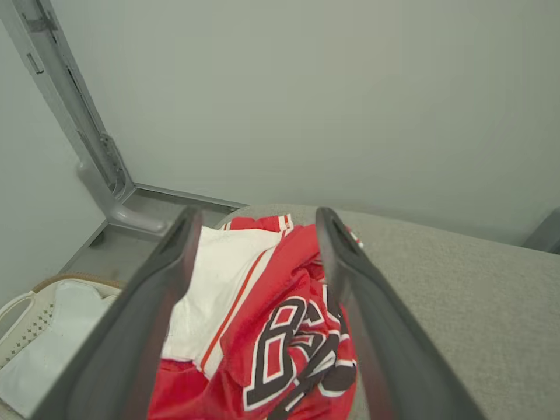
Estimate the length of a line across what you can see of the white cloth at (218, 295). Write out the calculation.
Actual span ~ 11.9 cm
Opposite edges: (194, 363), (243, 229)
Span in pixels = sqrt((243 - 194)**2 + (363 - 229)**2) = 143 px
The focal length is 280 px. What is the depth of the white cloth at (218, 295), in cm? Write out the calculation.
Distance = focal length * actual span / span in pixels = 280 * 11.9 / 143 = 23.3 cm
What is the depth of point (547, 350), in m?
0.199
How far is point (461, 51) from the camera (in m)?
0.379
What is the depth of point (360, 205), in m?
0.614
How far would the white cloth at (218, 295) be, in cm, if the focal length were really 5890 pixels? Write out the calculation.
Distance = focal length * actual span / span in pixels = 5890 * 11.9 / 143 = 490.1 cm
